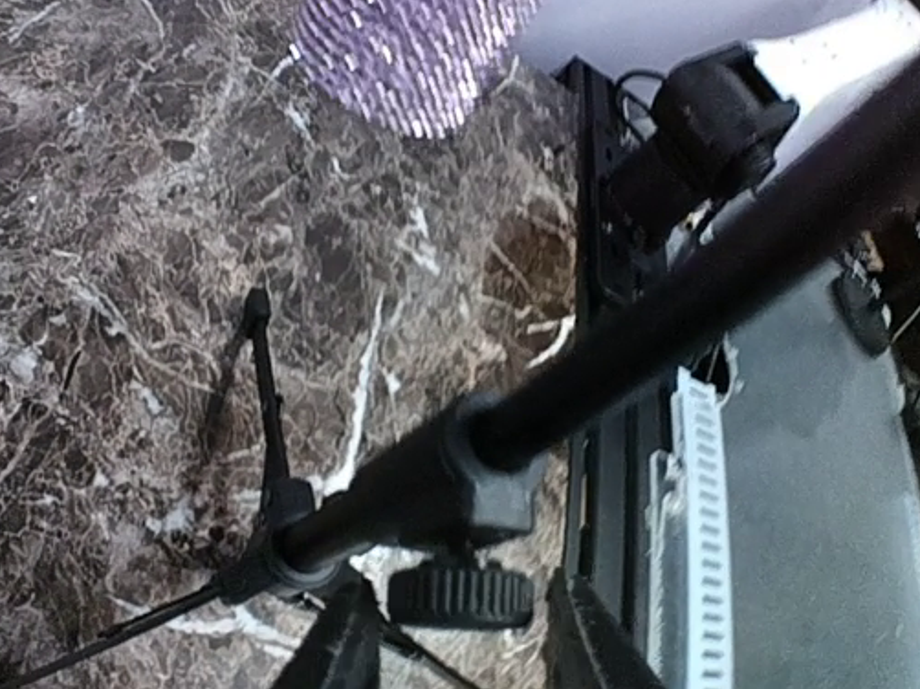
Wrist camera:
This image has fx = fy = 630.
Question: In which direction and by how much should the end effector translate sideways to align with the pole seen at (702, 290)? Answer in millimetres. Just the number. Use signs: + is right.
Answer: 23

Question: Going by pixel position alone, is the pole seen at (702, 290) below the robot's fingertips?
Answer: no

